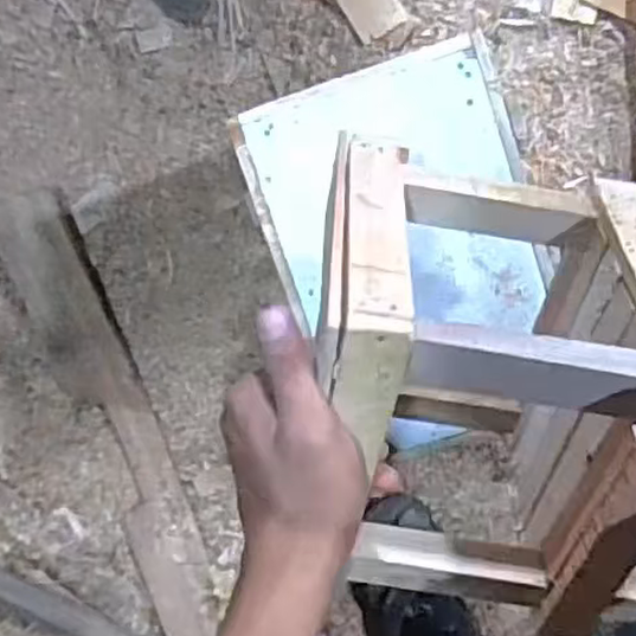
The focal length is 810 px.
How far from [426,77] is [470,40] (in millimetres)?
41

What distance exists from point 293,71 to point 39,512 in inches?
22.70

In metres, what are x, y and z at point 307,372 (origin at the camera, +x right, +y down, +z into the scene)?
(-0.005, 0.024, 0.354)

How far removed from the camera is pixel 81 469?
956mm

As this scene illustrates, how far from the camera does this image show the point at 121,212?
0.922m

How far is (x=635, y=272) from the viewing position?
395 millimetres

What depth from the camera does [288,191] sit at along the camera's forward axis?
0.602 metres

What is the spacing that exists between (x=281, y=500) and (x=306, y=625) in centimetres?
5.3

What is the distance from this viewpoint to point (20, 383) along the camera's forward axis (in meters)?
0.951

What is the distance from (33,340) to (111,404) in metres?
0.115

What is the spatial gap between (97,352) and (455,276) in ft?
1.603

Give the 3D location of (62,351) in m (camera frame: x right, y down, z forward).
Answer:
(-0.294, 0.037, 0.934)

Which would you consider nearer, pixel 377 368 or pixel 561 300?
pixel 377 368

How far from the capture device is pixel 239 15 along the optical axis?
2.809 feet

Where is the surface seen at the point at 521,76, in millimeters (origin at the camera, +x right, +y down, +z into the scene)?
(218, -259, 854)

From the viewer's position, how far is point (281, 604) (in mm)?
342

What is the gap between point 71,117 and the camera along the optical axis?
0.903 m

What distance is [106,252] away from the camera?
928mm

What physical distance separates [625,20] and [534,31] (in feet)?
0.299
